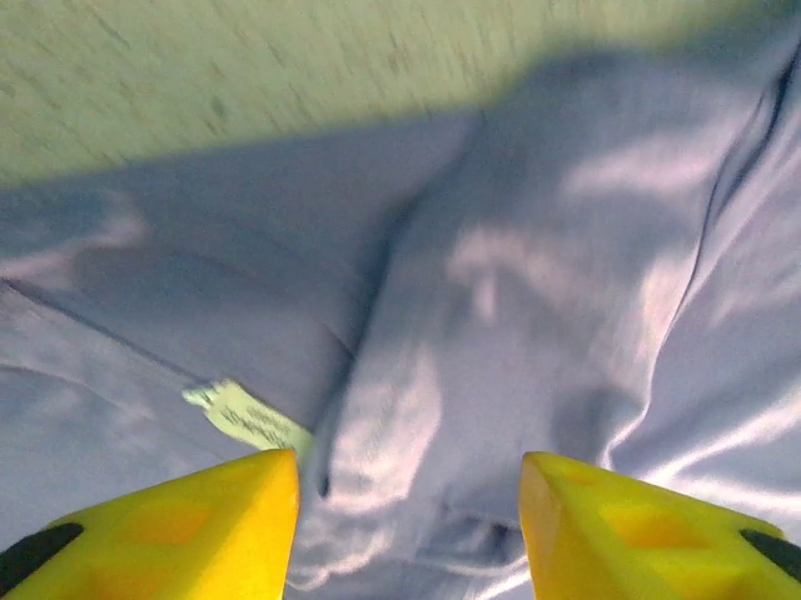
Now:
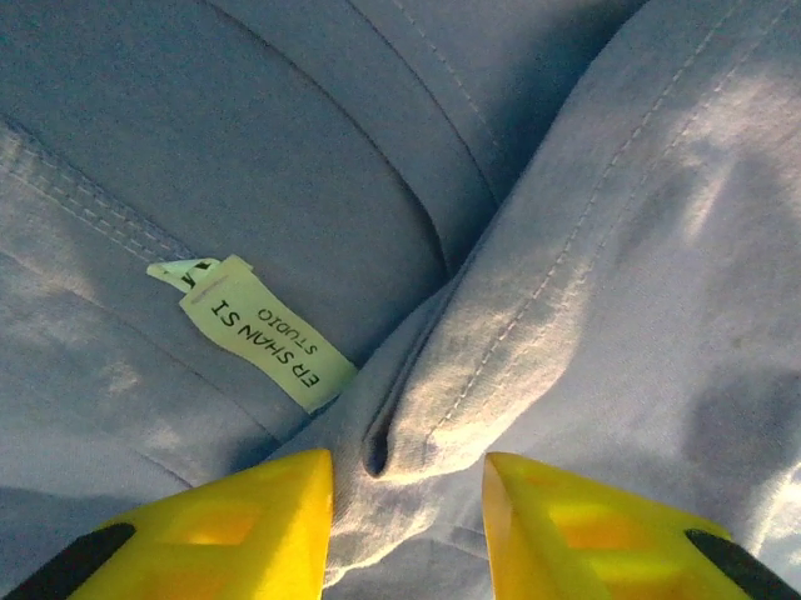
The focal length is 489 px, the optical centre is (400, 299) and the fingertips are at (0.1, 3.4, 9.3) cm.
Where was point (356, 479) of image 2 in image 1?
[315, 503]
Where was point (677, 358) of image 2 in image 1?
[525, 392]
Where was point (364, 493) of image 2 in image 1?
[324, 514]
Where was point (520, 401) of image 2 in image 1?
[415, 438]
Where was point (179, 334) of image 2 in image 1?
[207, 433]
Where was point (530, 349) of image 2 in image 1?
[410, 402]
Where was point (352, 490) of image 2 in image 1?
[314, 512]
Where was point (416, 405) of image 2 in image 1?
[344, 450]
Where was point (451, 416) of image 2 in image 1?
[373, 455]
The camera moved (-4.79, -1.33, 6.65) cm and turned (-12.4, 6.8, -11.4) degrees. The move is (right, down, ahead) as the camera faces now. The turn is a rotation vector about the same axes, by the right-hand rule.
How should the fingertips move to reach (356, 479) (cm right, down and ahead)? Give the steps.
Same point in image 1: (315, 503)
Lens distortion: small
With the camera's turn undone = (315, 503) rotated by (12.4, -6.8, 11.4) degrees = (233, 367)
Parallax in x = 233 - 356 = -123 px
Pixels from centre = 233 - 400 = -167 px
Depth = (focal length * move right - pixels from centre * move ahead) / parallax = (489 * (-4.79) - (-167) * 6.65) / (-123) = (-2342.31 - (-1110.55)) / (-123) = -1231.76 / (-123) = 10.0 cm
Right of the camera = (x - centre x) * depth / focal length = (356 - 400) * 10.0 / 489 = -0.9 cm
Down from the camera = (y - centre y) * depth / focal length = (479 - 299) * 10.0 / 489 = 3.7 cm
From the fingertips = (right, down, depth) - fingertips = (-0.9, 3.7, 10.0) - (0.1, 3.4, 9.3) = (-1.0, 0.3, 0.7) cm
Would closing now pinch that exact spot? yes
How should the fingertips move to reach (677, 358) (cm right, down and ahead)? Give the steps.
Same point in image 1: (525, 392)
Lens distortion: small
With the camera's turn undone = (525, 392) rotated by (12.4, -6.8, 11.4) degrees = (453, 301)
Parallax in x = 453 - 677 = -224 px
Pixels from centre = 453 - 400 = 53 px
Depth = (focal length * move right - pixels from centre * move ahead) / parallax = (489 * (-4.79) - 53 * 6.65) / (-224) = (-2342.31 - 352.45) / (-224) = -2694.76 / (-224) = 12.0 cm
Right of the camera = (x - centre x) * depth / focal length = (677 - 400) * 12.0 / 489 = 6.8 cm
Down from the camera = (y - centre y) * depth / focal length = (358 - 299) * 12.0 / 489 = 1.4 cm
From the fingertips = (right, down, depth) - fingertips = (6.8, 1.4, 12.0) - (0.1, 3.4, 9.3) = (6.7, -2.0, 2.7) cm
Would closing now pinch that exact spot? no
